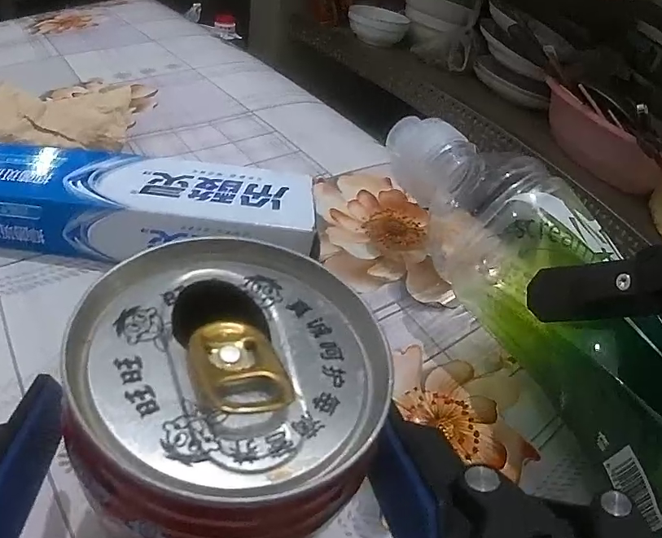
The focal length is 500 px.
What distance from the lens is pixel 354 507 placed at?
0.517ft

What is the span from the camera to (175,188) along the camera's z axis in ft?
0.693

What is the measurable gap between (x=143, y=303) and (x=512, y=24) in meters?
0.843

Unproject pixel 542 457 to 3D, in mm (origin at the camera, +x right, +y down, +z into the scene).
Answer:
(92, 77, 186)

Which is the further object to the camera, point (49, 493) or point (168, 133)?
point (168, 133)

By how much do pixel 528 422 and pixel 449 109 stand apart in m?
0.711

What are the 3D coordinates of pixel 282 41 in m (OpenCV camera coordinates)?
(-0.092, -0.521, 1.063)

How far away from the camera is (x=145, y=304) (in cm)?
9.6

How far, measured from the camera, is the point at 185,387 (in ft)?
0.285

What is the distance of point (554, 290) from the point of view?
166 millimetres

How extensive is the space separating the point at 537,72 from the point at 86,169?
0.779 meters

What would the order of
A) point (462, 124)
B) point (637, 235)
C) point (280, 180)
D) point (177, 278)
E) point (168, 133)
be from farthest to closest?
point (462, 124)
point (637, 235)
point (168, 133)
point (280, 180)
point (177, 278)

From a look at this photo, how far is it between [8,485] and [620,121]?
78.9 cm

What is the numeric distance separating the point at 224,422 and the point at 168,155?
0.245 m

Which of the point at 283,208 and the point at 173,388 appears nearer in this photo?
the point at 173,388

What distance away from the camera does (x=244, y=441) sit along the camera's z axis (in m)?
0.083

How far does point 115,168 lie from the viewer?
214mm

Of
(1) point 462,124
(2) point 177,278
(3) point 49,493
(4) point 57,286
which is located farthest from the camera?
(1) point 462,124

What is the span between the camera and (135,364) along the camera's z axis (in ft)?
0.287

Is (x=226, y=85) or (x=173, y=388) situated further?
(x=226, y=85)

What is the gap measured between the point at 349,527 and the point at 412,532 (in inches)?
3.25

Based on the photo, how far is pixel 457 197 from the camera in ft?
0.673

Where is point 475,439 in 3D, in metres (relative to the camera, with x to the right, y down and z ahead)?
(0.061, 0.067, 0.188)
